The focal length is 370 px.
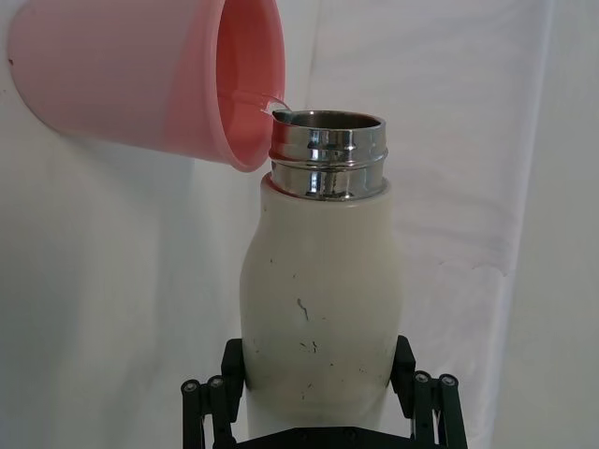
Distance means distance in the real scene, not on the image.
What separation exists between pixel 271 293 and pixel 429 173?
1.291 feet

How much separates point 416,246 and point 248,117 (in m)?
0.362

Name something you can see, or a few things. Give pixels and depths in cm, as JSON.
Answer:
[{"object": "thermos", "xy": [318, 291], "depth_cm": 12.3}]

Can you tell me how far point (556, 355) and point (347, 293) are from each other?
49.9 cm

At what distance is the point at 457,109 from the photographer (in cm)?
46.3

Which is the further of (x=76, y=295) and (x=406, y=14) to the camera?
(x=406, y=14)

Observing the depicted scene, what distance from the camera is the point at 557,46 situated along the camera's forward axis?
0.481 meters

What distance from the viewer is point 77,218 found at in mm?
164

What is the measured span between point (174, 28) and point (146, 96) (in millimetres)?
22

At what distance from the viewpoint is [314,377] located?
13.7cm

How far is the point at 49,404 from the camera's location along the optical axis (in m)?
0.162

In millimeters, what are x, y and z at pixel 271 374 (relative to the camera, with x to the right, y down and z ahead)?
(-12, 56, 142)

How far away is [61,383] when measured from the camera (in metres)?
0.167

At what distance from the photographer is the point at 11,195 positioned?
0.134 meters

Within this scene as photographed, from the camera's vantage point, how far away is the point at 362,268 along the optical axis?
0.123 metres

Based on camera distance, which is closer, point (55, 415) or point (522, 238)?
point (55, 415)

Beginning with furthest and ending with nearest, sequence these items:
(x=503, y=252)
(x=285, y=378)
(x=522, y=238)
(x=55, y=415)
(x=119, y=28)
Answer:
(x=522, y=238)
(x=503, y=252)
(x=55, y=415)
(x=285, y=378)
(x=119, y=28)

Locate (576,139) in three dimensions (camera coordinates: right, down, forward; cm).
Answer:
(35.6, -11.8, 47.5)
